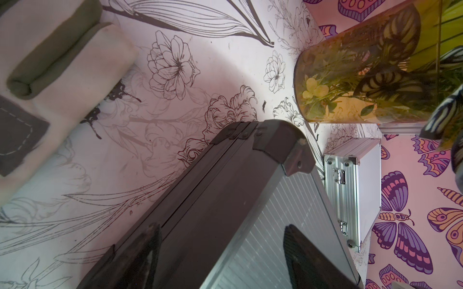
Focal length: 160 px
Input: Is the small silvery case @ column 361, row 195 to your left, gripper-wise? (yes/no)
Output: No
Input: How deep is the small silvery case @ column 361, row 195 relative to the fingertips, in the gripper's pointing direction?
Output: Roughly 20.6 cm
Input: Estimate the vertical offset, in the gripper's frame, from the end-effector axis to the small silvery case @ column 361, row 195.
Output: Down 17.3 cm
